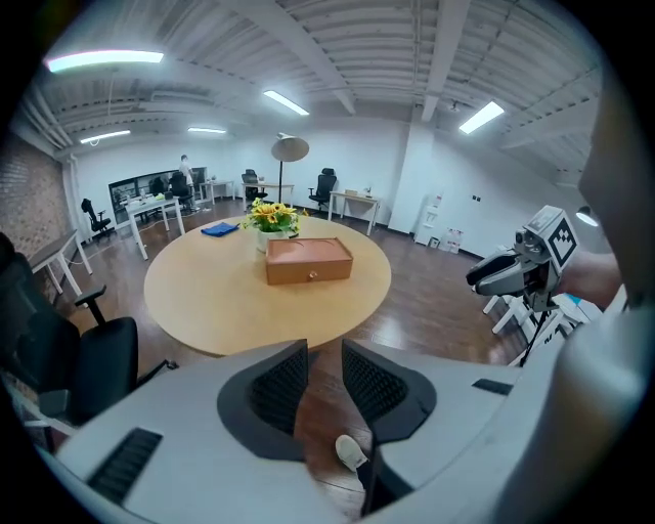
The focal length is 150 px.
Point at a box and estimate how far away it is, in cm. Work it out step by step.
Position in the image: (309, 259)
Opposite edges: (265, 262), (352, 258)
Size in pixels = sqrt((352 - 265)^2 + (262 - 258)^2) = 87 px
Physical size: about 23.0 cm
Depth = focal length * physical size / size in pixels = 150 * 23.0 / 87 = 39.7 cm
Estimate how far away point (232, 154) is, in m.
4.07
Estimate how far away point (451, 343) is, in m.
1.03
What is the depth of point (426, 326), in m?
1.19
